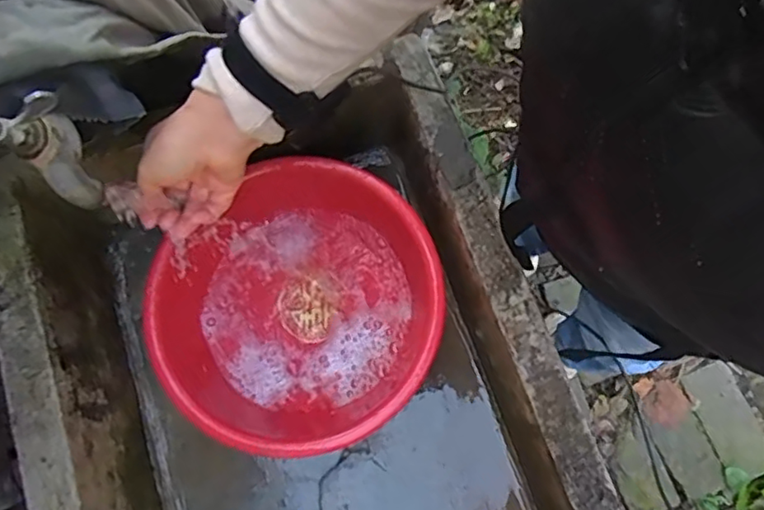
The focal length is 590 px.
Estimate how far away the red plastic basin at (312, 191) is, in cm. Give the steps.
Opposite edges: (144, 306), (445, 306)
Real size ≈ 38.5 cm
Size in pixels = 445 − 144 = 301 px
Depth = focal length × real size / size in pixels = 590 × 38.5 / 301 = 75.5 cm
